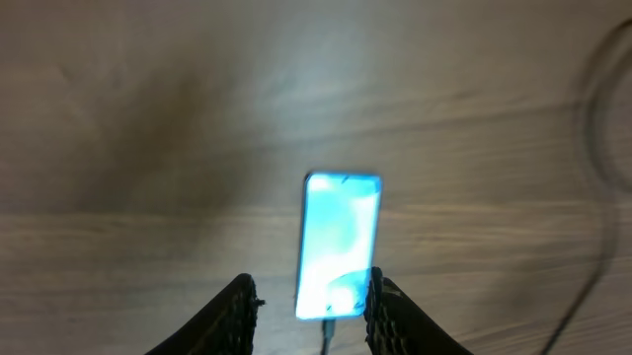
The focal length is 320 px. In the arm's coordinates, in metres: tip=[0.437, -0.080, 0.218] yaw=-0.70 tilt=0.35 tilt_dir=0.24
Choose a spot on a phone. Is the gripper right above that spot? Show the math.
Phone: pixel (343, 193)
Where the gripper would land: (266, 174)
Offset right in the picture ≈ 0.074 m
Offset up in the picture ≈ -0.020 m
Picture right, in the arm's axes = (cos(yaw), sin(yaw)) = (cos(-0.70), sin(-0.70)) = (0.765, -0.644)
Picture up, in the arm's axes = (-sin(yaw), cos(yaw)) = (0.644, 0.765)
Move = offset right · picture right + offset up · picture up = 0.074 · (0.765, -0.644) + (-0.020) · (0.644, 0.765) = (0.044, -0.063) m
New position = tip + move = (0.437, -0.080) + (0.044, -0.063) = (0.481, -0.143) m
Distance to move = √(0.044² + (-0.063)²) = 0.077 m
Lined up (within 0.02 m)? 0.077 ≥ 0.02, so no
